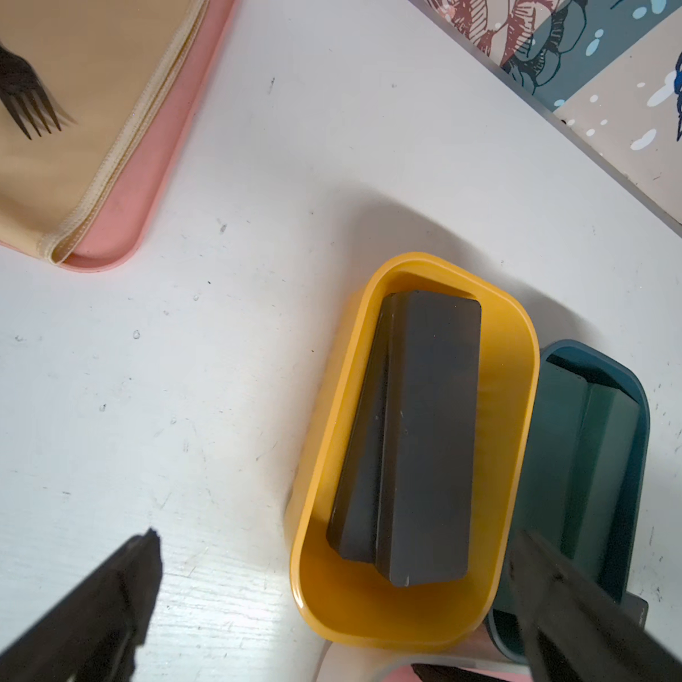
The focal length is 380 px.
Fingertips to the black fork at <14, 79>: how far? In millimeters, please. 305 mm
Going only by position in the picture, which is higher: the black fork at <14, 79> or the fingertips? the black fork at <14, 79>
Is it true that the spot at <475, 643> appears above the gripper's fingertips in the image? no
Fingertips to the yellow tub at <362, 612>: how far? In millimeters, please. 206 mm
